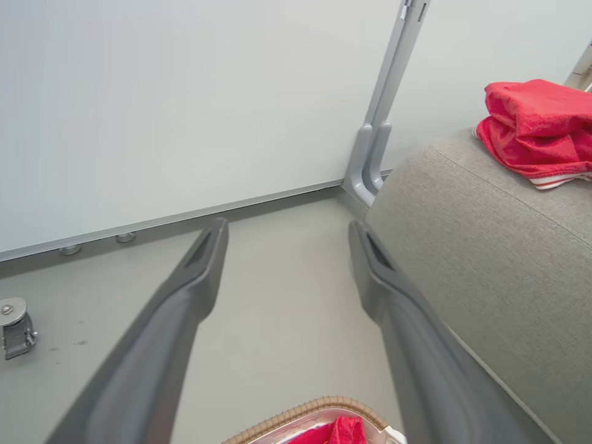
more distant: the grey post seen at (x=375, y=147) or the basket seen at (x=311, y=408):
The grey post.
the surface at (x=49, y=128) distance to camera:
15 in.
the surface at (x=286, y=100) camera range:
22 in.
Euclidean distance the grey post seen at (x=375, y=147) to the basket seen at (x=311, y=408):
25 in.
